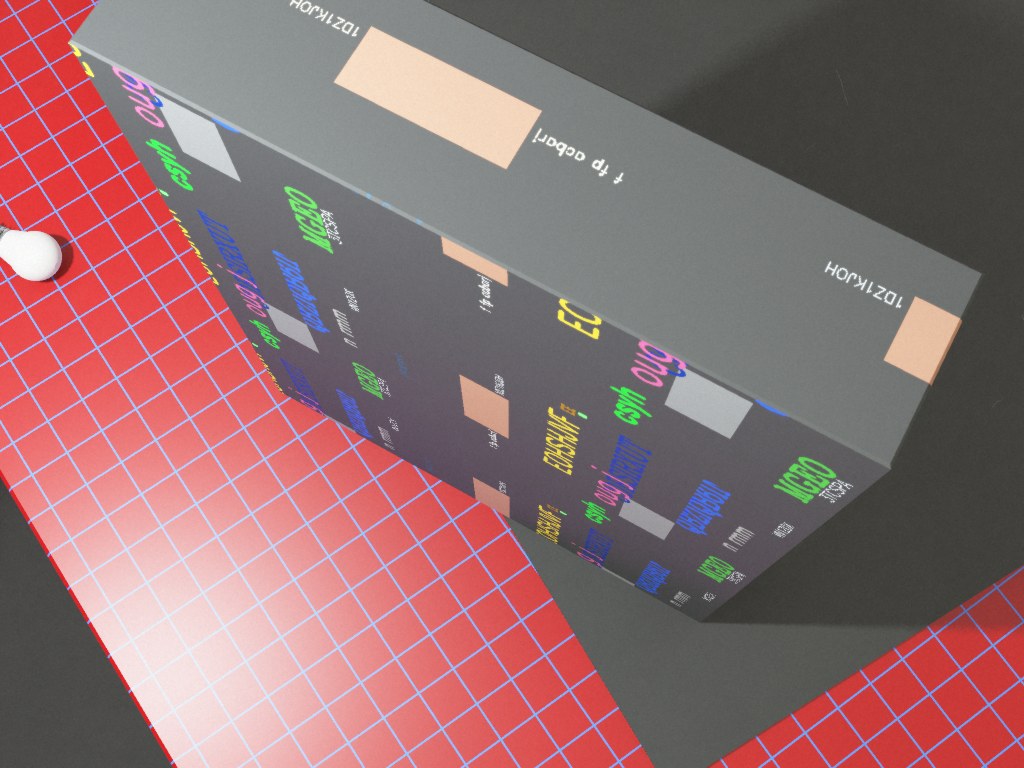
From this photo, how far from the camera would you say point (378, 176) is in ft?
0.97

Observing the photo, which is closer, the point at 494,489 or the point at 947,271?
the point at 947,271

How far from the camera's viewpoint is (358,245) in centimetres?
33.1

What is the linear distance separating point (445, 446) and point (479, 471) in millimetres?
19

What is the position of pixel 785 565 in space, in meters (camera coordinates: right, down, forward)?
(0.121, 0.080, 0.566)

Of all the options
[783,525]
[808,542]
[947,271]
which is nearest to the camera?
[947,271]

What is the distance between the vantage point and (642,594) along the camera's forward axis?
56.2 centimetres

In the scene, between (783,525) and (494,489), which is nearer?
(783,525)

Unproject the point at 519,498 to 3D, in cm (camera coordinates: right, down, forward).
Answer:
(0.3, 4.7, 52.0)

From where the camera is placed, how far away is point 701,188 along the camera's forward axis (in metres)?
0.29

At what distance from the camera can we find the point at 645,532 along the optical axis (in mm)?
456

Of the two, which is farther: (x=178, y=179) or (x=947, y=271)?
(x=178, y=179)

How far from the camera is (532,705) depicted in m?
0.55

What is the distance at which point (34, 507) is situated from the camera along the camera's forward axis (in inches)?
22.66

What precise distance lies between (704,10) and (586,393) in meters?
0.37

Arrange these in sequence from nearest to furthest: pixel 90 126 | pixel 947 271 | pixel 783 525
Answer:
1. pixel 947 271
2. pixel 783 525
3. pixel 90 126

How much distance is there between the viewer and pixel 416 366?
41.3 centimetres

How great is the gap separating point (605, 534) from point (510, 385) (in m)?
0.14

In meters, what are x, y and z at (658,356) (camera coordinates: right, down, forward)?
(0.033, -0.006, 0.289)

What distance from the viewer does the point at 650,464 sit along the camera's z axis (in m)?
0.37

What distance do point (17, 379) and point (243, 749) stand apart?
20.1 centimetres

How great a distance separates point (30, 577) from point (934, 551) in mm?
1040

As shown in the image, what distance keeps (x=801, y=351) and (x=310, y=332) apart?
213 mm
